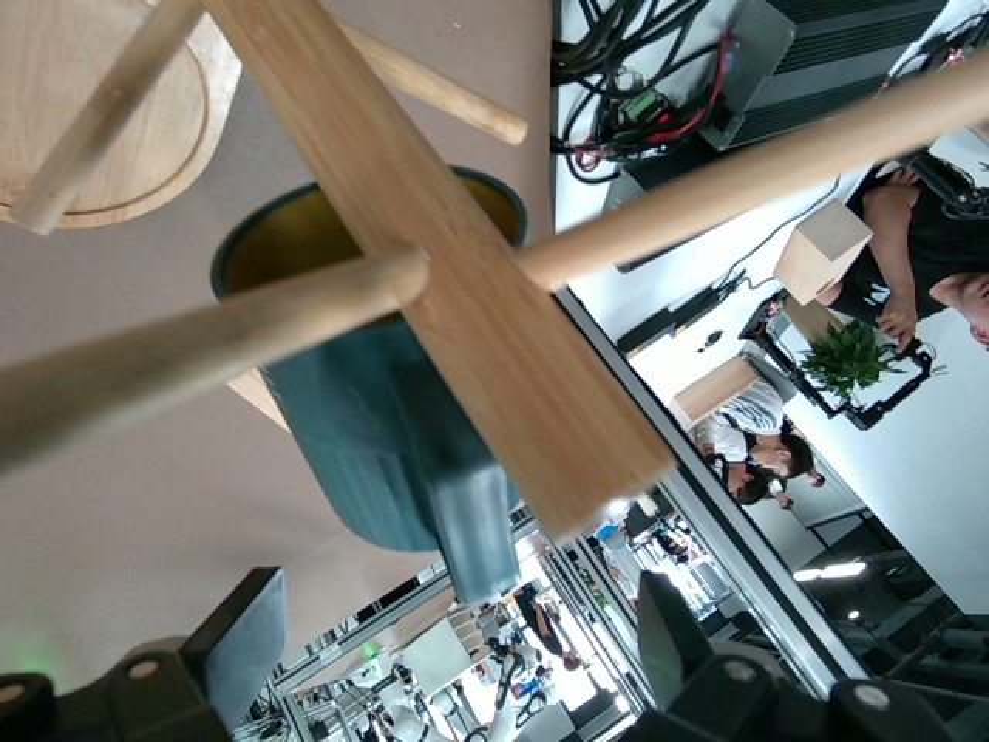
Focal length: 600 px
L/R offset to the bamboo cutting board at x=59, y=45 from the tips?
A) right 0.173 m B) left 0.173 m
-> B)
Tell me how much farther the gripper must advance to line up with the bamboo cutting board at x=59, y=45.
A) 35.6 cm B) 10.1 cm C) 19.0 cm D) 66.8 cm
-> B)
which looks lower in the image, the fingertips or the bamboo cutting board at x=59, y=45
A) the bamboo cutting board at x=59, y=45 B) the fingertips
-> B)
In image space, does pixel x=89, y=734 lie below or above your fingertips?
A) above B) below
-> B)
